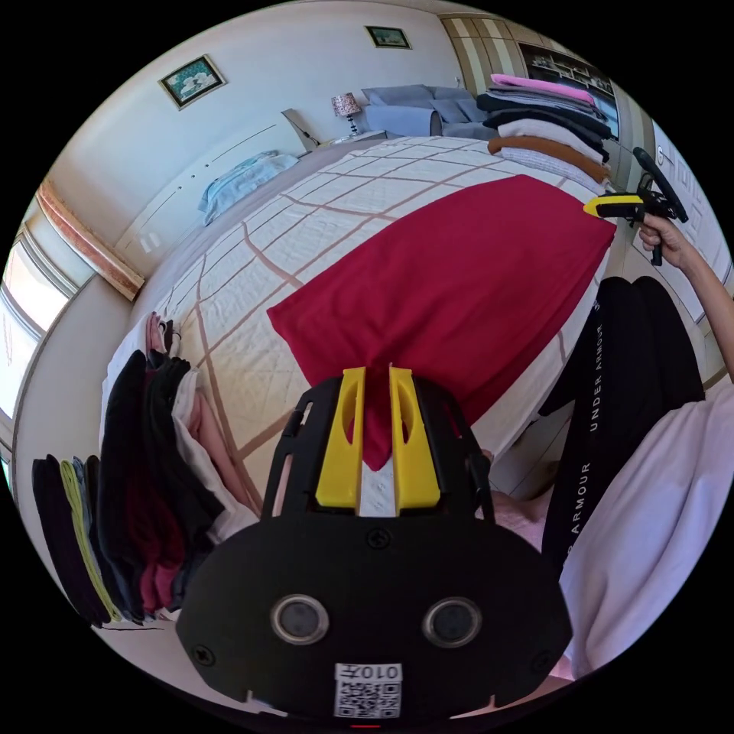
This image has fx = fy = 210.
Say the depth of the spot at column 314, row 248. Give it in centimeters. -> 32.8 centimeters
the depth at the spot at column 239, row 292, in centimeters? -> 34.9 centimeters
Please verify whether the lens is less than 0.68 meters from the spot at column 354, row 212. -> yes
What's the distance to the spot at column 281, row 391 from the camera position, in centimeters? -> 21.9 centimeters
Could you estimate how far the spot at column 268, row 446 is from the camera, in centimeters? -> 19.8 centimeters
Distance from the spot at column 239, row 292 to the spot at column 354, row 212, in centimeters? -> 27.2 centimeters
